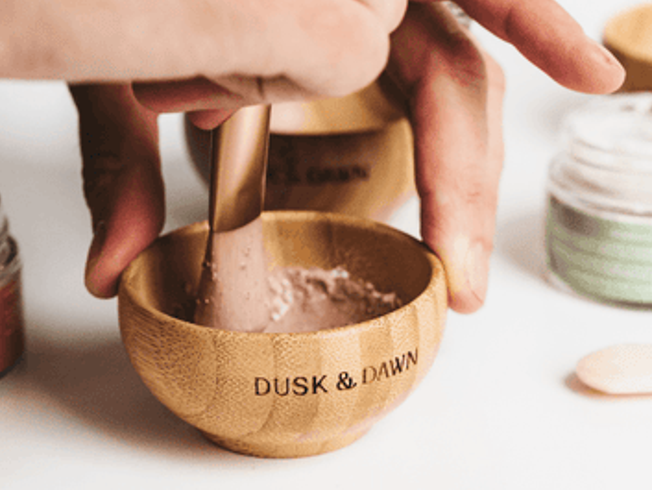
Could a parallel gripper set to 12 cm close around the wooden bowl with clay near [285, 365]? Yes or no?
Yes

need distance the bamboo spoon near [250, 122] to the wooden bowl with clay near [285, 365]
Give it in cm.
6.2

